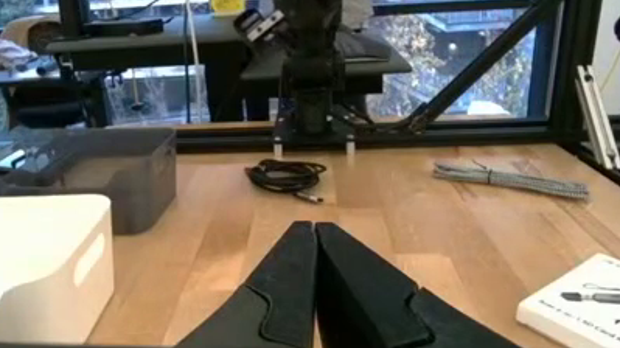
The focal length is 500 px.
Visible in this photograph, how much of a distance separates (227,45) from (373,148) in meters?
0.446

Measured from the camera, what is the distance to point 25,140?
1.954 feet

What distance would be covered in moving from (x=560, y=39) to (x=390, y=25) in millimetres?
2666

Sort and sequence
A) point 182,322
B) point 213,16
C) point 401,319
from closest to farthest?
point 401,319
point 182,322
point 213,16

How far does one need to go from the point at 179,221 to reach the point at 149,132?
13.0 cm

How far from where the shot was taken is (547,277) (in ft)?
1.456

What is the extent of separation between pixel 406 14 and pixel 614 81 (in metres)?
1.206

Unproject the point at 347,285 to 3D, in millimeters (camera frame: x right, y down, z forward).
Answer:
(6, 17, 80)

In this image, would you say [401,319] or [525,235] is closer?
[401,319]

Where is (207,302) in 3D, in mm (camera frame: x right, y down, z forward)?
(-85, 105, 410)

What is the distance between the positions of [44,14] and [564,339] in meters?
3.162

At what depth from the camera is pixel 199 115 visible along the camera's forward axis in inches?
43.33

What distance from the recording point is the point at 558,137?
763 mm

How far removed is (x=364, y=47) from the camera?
1.177 m

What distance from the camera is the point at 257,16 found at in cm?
56.5

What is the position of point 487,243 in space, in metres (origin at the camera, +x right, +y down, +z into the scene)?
(0.166, 0.065, 0.498)

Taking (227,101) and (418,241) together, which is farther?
(227,101)

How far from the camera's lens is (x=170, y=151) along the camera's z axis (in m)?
0.578

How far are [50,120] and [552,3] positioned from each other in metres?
2.790

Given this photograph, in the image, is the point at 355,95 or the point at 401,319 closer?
the point at 401,319

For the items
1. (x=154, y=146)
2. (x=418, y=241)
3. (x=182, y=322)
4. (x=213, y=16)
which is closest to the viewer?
(x=182, y=322)

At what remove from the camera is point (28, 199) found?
40.9 centimetres

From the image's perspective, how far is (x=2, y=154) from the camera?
55.6 cm
